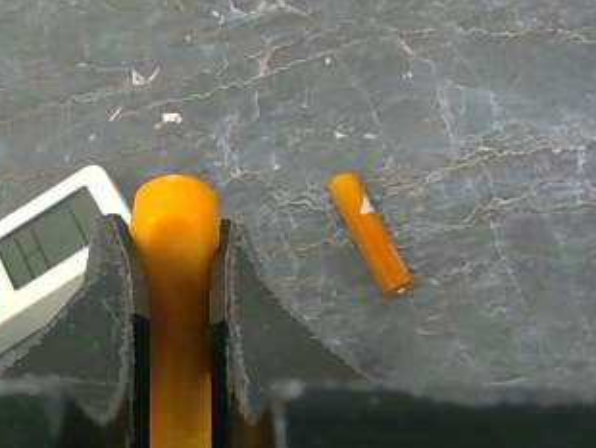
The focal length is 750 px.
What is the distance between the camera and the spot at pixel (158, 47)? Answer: Around 11.7 inches.
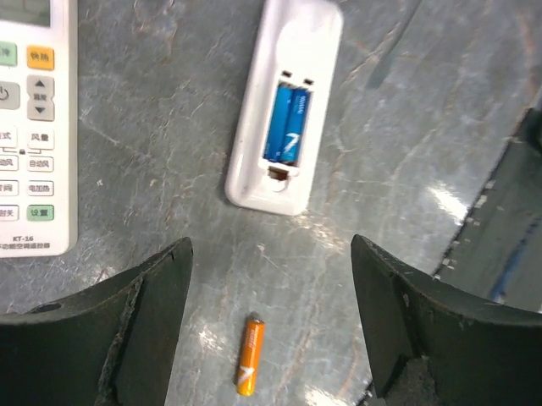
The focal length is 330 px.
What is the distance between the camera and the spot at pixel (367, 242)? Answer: Around 5.3 inches.
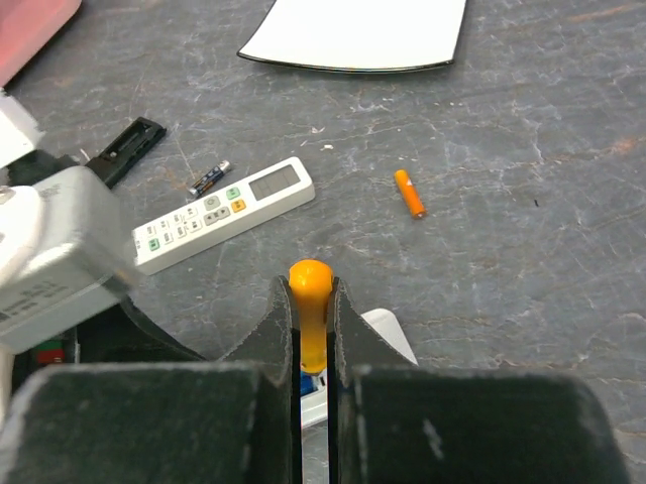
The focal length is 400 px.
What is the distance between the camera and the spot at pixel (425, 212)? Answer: Around 11.4 inches.
